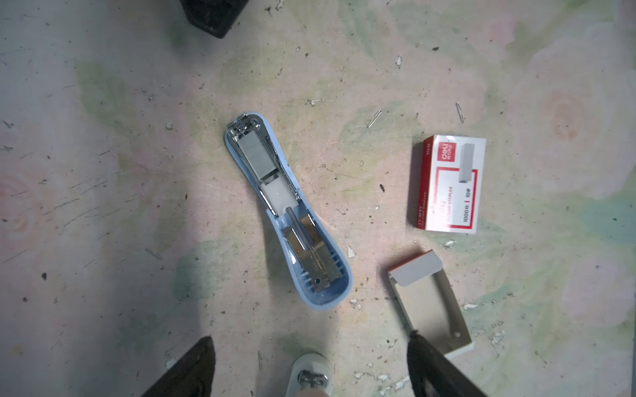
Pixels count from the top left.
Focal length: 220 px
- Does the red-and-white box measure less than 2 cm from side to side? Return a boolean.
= false
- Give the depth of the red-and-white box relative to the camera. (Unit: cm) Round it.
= 13
